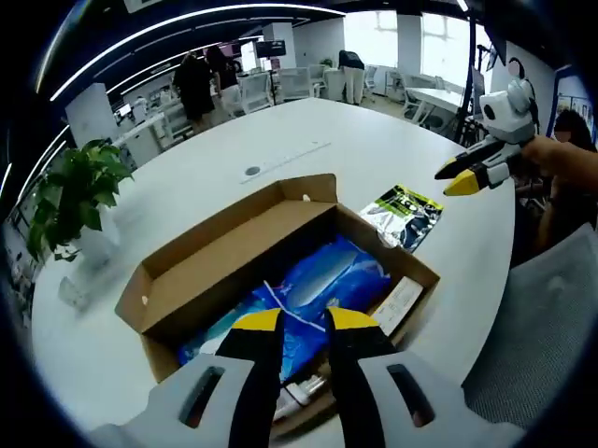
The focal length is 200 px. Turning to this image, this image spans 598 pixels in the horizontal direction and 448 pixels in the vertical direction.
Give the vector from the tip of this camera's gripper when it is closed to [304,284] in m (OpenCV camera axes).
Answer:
(0.001, 0.015, 0.076)

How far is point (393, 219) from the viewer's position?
33.1 cm

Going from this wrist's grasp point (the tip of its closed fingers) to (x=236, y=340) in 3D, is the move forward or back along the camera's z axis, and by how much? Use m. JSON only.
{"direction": "back", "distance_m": 0.054}

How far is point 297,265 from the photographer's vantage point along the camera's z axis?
0.228 m

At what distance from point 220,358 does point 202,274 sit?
0.177 m

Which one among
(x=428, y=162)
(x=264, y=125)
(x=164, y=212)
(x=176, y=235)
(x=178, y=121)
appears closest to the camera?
(x=176, y=235)

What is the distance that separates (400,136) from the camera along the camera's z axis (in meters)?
0.584

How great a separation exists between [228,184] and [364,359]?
471 mm

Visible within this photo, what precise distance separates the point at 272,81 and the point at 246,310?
3.724 m

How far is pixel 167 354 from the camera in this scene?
5.87 inches

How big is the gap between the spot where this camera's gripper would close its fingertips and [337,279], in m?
0.083

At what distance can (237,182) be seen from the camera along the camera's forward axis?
1.494 feet

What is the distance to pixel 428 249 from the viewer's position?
11.12 inches

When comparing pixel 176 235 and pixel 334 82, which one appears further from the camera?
pixel 334 82

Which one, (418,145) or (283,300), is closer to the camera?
(283,300)

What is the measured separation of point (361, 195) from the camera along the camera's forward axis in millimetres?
385

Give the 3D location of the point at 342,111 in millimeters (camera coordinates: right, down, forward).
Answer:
(168, -510, 797)

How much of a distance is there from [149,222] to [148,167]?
0.467 meters

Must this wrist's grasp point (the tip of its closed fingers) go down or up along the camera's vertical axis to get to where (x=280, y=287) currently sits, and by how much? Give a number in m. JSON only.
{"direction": "down", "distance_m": 0.021}

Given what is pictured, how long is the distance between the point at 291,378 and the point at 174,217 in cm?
41.4

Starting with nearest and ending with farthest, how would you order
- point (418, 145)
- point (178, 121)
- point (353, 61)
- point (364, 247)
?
point (364, 247), point (418, 145), point (178, 121), point (353, 61)

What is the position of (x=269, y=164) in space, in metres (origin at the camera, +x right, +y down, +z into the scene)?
(-0.095, -0.151, 0.497)

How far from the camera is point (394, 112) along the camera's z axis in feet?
10.247

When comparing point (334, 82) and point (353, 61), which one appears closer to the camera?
point (353, 61)

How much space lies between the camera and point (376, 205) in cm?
35.9

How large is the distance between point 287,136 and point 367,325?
63.8 centimetres

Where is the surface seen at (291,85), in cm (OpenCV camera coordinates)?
(-21.8, -212.8, 253.3)
